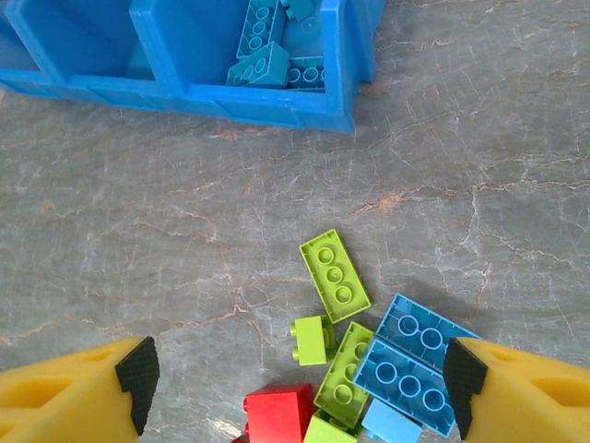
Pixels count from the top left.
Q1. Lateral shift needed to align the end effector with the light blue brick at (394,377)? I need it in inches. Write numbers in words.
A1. right two inches

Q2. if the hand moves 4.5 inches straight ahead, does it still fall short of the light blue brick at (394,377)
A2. no

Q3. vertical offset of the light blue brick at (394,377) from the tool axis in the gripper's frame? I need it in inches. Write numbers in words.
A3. down five inches

